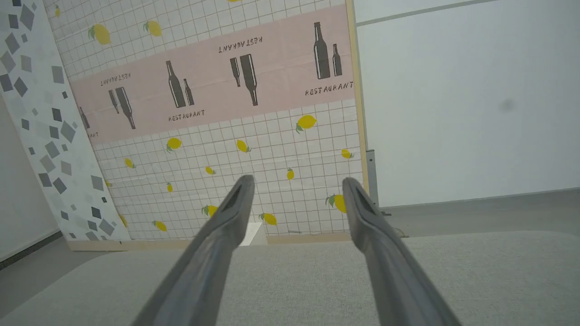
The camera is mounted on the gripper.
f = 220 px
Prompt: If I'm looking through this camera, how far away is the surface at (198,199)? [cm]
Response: 104.7 centimeters

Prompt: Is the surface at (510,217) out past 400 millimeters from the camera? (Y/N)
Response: Y

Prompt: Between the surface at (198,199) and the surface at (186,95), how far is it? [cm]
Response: 47.2 centimeters

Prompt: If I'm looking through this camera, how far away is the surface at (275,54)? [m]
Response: 0.808 meters

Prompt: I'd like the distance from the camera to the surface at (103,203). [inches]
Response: 46.2 inches

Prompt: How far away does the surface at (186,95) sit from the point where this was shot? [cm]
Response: 91.2 centimeters

